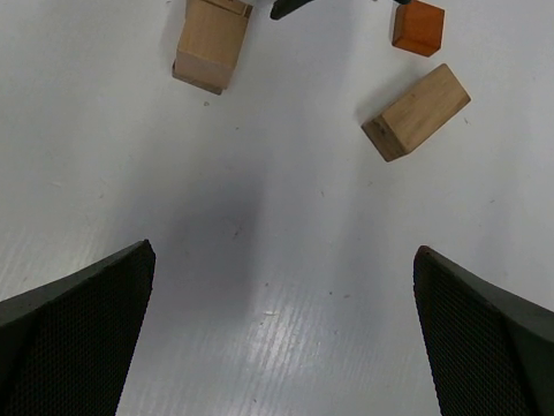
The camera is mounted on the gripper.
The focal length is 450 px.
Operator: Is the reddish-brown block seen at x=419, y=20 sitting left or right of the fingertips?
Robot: That's right.
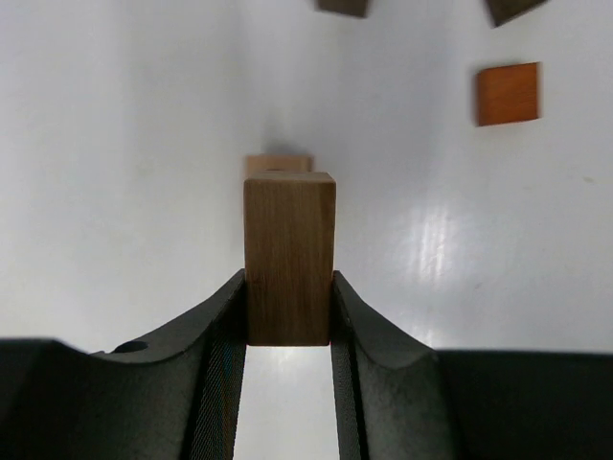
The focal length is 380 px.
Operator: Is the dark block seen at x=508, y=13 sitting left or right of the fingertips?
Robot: That's right.
